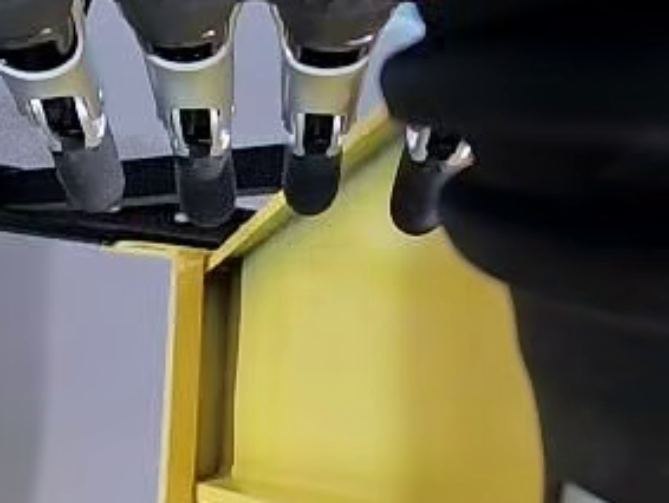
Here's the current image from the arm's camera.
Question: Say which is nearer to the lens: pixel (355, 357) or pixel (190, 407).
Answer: pixel (355, 357)

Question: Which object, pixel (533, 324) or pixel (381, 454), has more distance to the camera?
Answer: pixel (381, 454)

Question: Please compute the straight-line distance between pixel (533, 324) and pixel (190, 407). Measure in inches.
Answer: 18.2 inches

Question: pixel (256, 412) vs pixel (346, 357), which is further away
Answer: pixel (256, 412)

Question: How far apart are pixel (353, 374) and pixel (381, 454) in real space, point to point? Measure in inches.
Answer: 2.0 inches

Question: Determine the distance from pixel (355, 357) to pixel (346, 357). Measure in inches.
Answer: 0.3 inches

